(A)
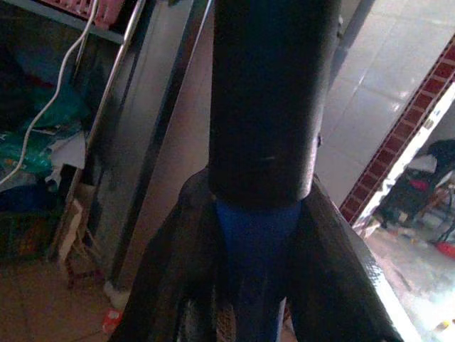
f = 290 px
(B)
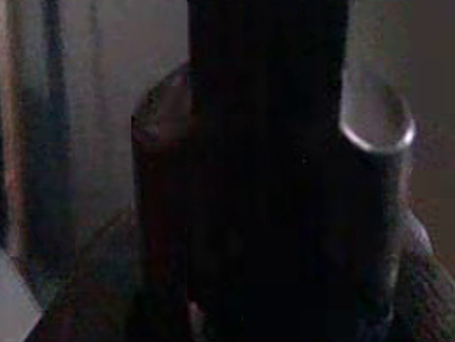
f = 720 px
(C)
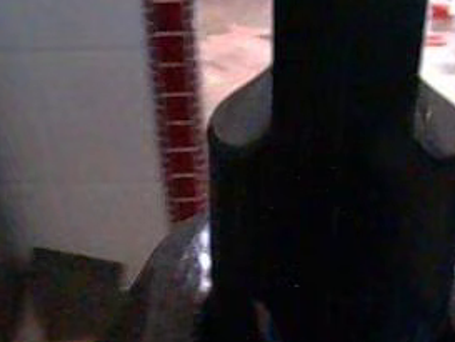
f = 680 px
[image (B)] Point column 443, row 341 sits 63mm from the camera.
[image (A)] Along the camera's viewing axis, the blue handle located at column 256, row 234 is 65mm out.
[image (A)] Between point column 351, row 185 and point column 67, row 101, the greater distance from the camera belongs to point column 351, row 185.
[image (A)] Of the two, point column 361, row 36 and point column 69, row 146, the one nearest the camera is point column 69, row 146.
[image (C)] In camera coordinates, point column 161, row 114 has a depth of 1078mm.
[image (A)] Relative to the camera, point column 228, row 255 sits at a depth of 70mm.
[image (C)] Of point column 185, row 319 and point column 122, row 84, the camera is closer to point column 185, row 319.
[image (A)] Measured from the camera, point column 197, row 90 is 740mm away.
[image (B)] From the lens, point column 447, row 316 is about 67mm away.
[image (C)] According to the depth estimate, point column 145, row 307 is 69mm from the camera.
